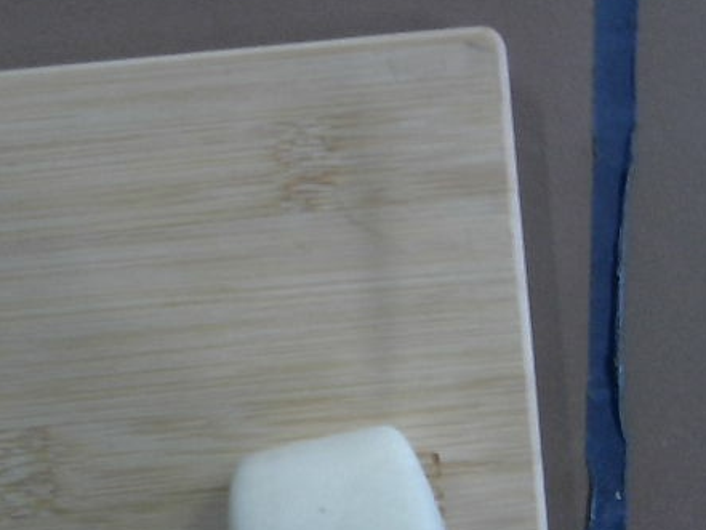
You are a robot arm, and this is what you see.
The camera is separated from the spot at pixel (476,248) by sixteen centimetres.
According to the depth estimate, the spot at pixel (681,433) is seventeen centimetres from the camera.
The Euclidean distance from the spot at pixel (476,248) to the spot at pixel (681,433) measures six centimetres.
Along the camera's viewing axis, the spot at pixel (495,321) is sixteen centimetres out.
